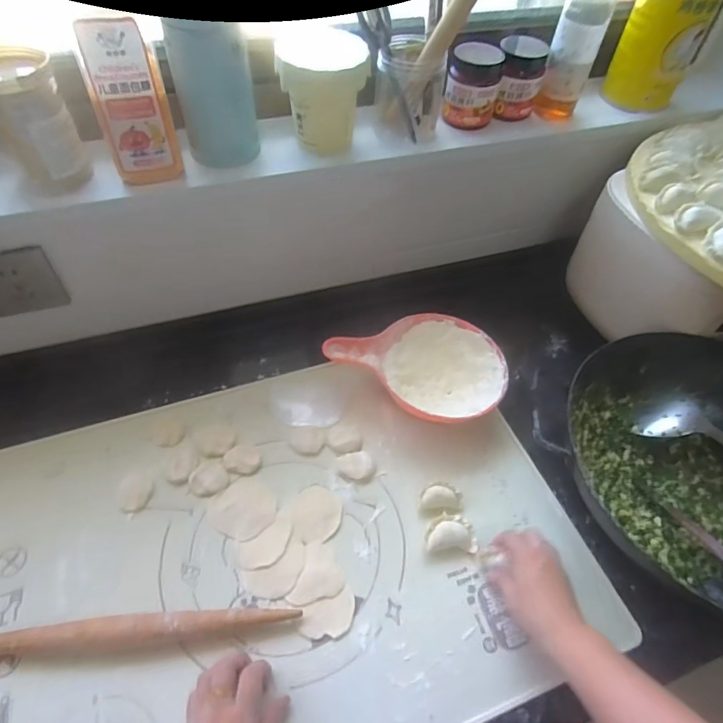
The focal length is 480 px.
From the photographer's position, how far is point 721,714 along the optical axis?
4.358 ft

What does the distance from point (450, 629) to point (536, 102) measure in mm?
679

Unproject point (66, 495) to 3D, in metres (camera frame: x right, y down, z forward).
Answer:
(-0.344, 0.156, 0.563)

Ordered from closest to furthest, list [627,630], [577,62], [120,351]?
[627,630], [577,62], [120,351]

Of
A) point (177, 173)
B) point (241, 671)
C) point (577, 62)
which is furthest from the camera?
point (577, 62)

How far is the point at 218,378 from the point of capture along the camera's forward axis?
0.824 m

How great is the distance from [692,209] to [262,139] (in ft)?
1.714

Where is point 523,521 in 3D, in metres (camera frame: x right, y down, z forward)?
(0.189, 0.186, 0.563)

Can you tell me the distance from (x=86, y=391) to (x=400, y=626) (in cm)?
55.3

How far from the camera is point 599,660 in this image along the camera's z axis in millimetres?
383

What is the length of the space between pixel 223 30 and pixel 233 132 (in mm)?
102

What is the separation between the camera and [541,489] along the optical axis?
58.4cm

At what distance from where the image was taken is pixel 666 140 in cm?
66.6

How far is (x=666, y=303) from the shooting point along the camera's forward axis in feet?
1.973

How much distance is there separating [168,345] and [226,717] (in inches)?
20.24

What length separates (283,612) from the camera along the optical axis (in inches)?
19.00

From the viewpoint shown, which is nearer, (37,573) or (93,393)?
(37,573)

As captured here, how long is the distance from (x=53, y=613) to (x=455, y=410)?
48.9cm

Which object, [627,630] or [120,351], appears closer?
[627,630]

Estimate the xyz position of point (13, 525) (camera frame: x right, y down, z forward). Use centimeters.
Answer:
(-39.2, 18.5, 54.3)

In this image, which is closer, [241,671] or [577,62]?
[241,671]

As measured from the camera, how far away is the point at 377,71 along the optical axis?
59.7 centimetres

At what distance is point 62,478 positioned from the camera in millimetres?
575
